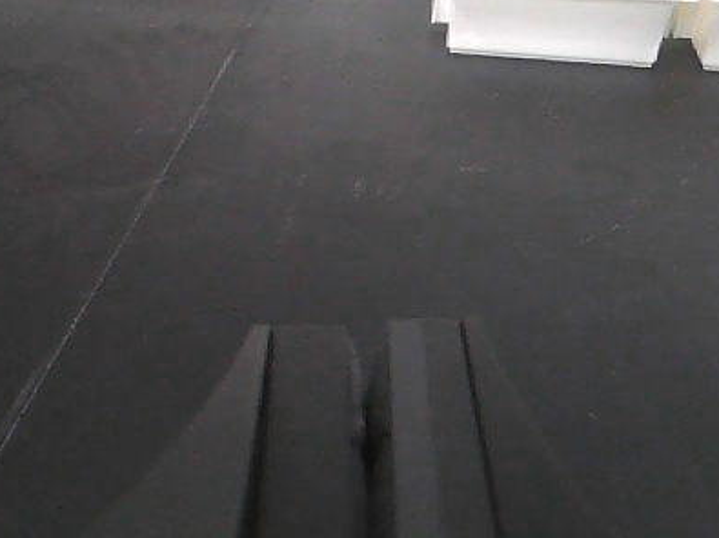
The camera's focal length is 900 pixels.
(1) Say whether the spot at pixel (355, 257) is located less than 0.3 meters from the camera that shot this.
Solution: No.
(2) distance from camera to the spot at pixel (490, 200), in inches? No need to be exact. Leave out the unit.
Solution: 17
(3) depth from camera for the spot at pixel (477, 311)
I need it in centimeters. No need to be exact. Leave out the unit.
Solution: 36
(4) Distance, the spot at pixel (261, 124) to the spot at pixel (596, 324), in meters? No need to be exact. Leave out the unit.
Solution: 0.22
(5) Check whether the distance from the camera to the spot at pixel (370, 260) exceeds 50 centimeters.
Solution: No.
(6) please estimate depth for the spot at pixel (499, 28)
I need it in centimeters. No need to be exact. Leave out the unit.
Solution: 54
